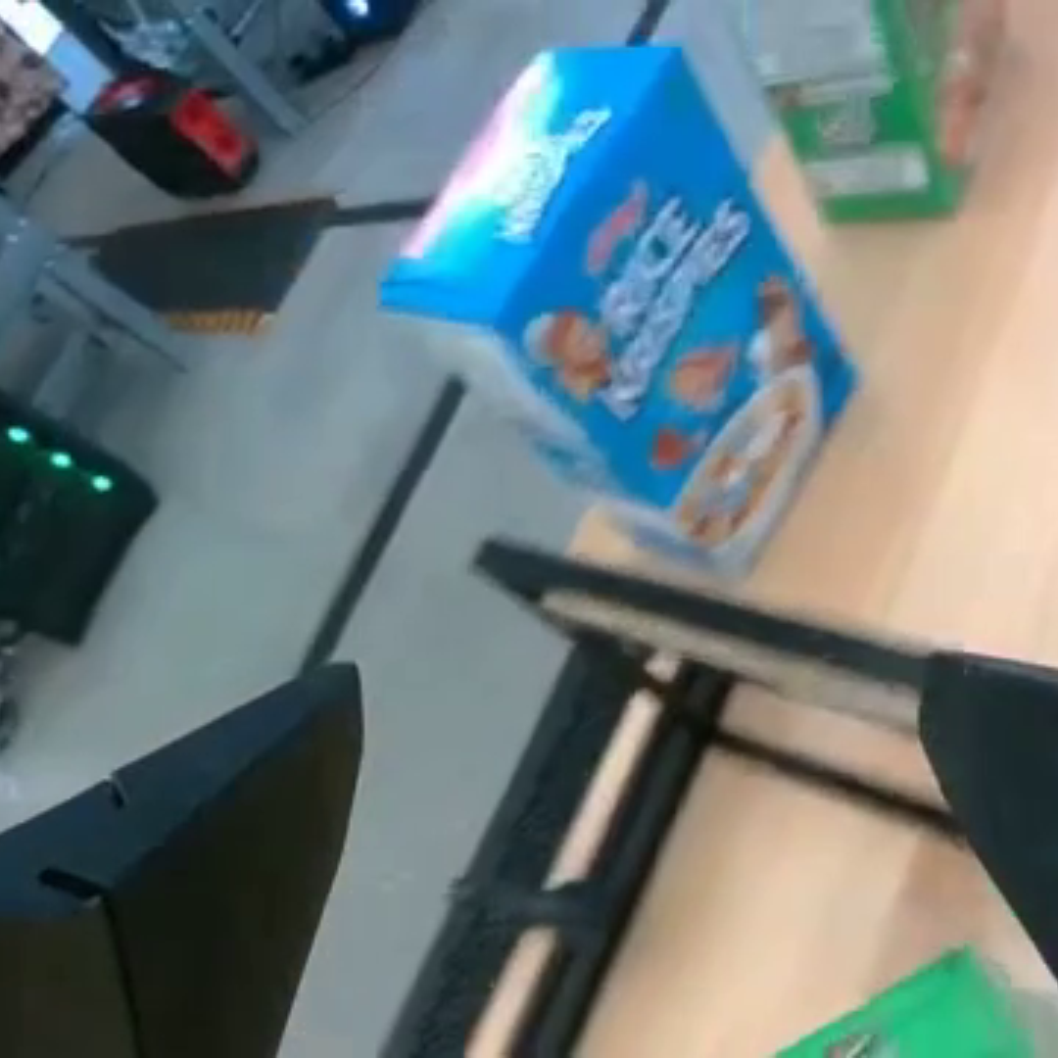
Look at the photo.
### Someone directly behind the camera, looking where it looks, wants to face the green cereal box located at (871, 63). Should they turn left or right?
right

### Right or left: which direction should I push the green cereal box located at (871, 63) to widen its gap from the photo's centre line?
right

